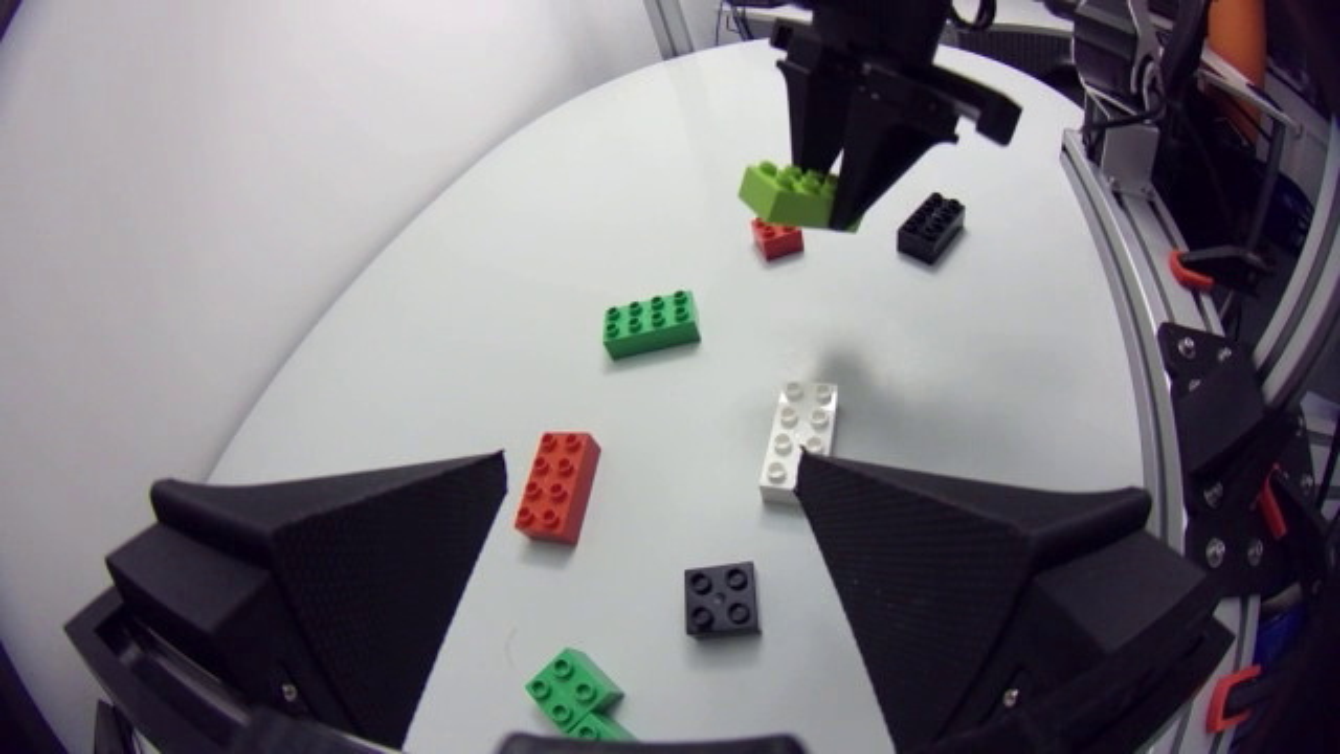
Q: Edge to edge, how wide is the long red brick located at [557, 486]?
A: 0.035 m
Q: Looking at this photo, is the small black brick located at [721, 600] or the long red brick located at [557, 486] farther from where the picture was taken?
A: The long red brick
